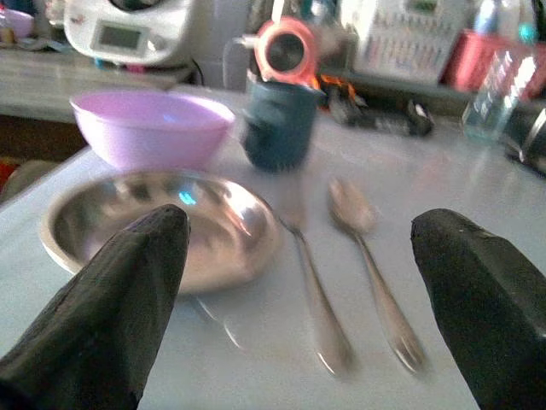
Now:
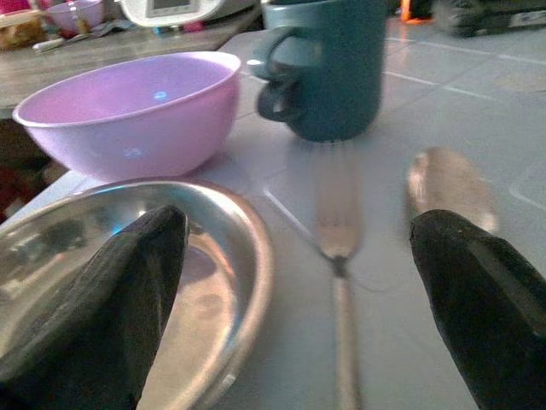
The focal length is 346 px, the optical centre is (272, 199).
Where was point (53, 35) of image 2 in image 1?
out of view
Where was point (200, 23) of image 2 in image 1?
[143, 67]
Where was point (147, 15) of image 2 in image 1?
[91, 47]
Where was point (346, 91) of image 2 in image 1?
[295, 143]
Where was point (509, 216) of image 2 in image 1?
[376, 218]
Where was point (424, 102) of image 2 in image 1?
[329, 160]
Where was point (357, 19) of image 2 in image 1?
[308, 106]
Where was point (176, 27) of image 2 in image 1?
[118, 64]
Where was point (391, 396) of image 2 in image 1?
[333, 275]
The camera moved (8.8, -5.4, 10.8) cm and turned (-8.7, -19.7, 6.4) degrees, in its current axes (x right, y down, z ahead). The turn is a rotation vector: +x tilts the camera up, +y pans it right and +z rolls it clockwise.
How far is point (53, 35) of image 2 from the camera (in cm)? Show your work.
Same point in image 1: out of view, so can't triangulate
Estimated depth ≈ 88.2 cm
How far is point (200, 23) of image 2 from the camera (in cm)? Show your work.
Same point in image 1: (143, 67)
Lens distortion: small
Corrected for the turn = (143, 67) rotated by (8.7, 19.7, -6.4) degrees = (247, 24)
Shift in x = 247 - 200 = 47 px
Pixels from centre = 247 - 272 = -25 px
Depth = (focal length · move right - pixels from centre · move ahead) / shift = (346 · 8.8 - (-25) · 10.8) / 47 = (3044.8 - (-270)) / 47 = 3314.8 / 47 = 70.5 cm
